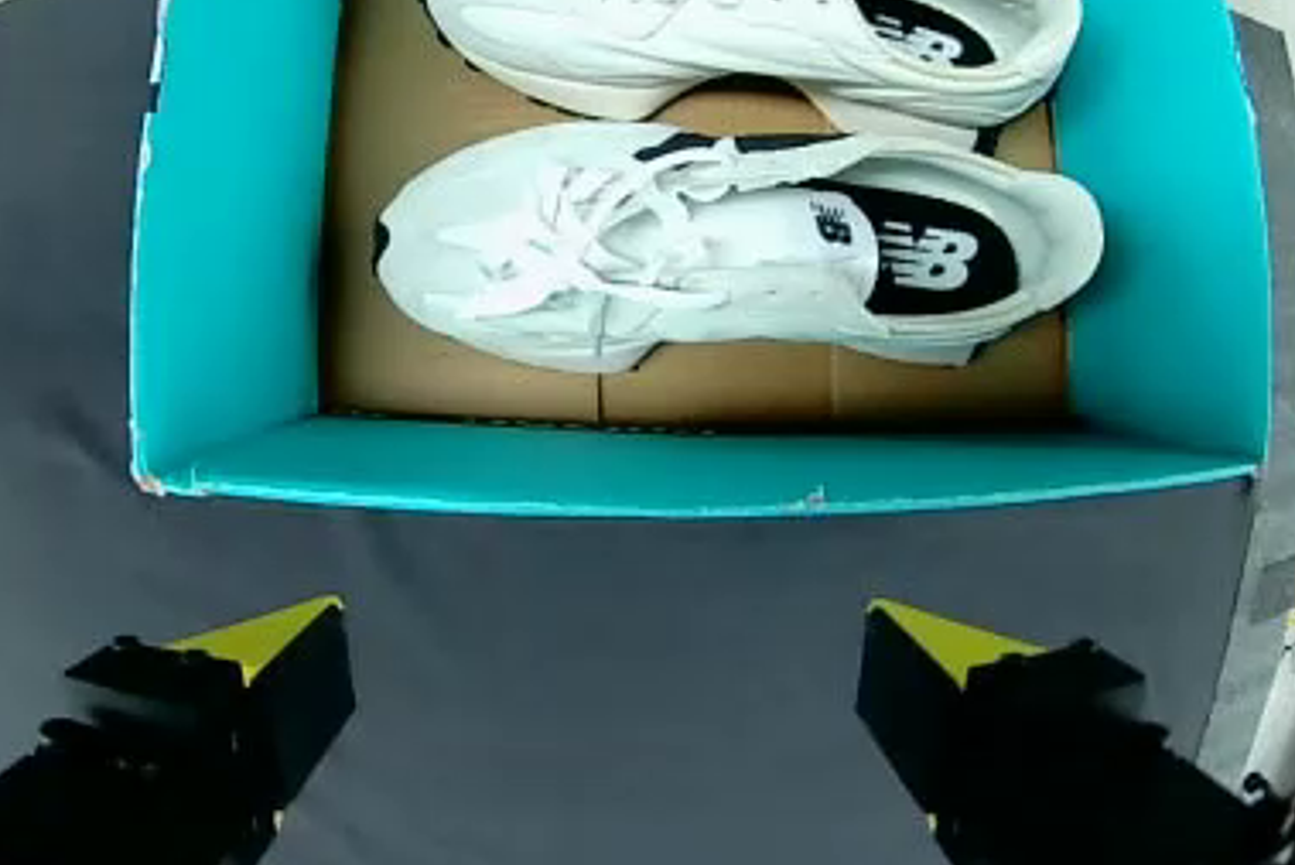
> Report the depth value at the shoe at 568,247. Give it in cm. Just the number.
24.2
> Looking at the picture, what's the actual width of the shoe at 568,247, in cm? Just the number.
7.1
